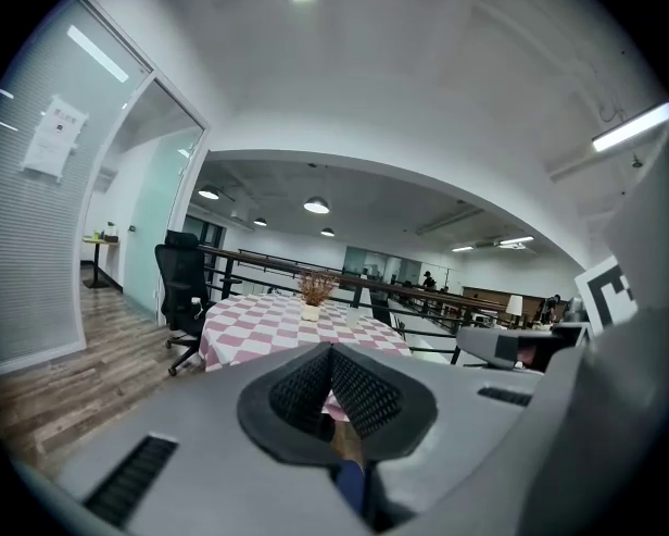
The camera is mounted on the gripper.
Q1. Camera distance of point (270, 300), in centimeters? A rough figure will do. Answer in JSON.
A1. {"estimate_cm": 102}

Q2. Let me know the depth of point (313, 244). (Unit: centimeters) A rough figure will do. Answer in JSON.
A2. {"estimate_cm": 575}

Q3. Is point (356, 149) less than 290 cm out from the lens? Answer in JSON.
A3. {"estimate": true}

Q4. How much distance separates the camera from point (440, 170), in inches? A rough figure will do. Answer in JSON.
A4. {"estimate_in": 56}

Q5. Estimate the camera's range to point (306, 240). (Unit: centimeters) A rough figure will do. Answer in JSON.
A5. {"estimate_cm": 576}

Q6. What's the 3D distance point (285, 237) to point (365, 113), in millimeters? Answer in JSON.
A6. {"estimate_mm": 4880}

